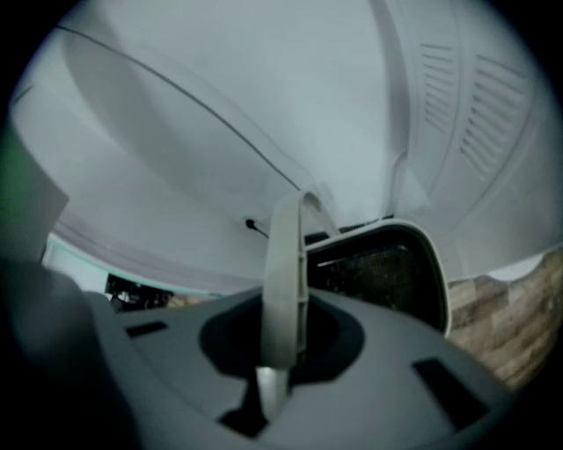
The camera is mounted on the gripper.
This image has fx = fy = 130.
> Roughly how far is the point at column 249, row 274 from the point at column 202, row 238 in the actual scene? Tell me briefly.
Around 0.247 metres.
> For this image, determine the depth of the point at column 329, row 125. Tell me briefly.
0.208 metres.
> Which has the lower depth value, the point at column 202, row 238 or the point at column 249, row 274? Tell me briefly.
The point at column 202, row 238, I think.
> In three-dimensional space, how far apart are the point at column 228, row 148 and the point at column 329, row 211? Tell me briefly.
That's roughly 0.365 metres.
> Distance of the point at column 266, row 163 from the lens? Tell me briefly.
0.290 metres, roughly.
